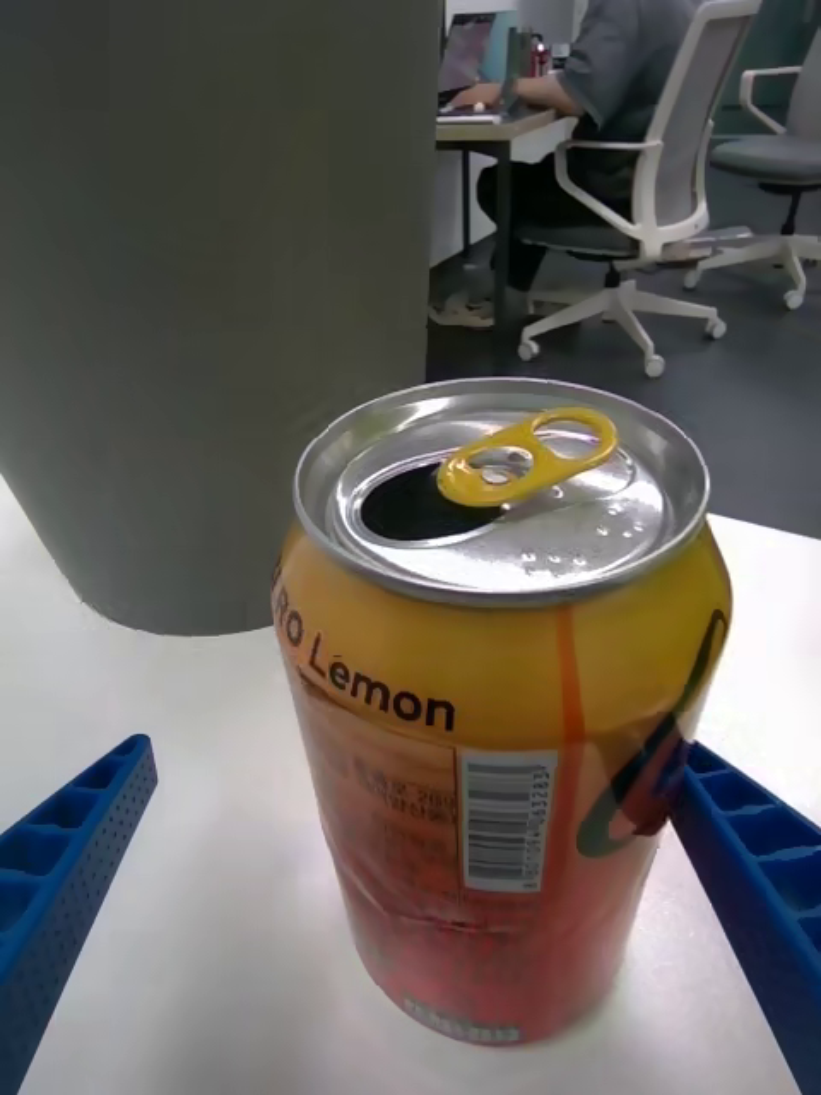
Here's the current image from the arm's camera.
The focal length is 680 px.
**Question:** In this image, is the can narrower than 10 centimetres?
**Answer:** yes

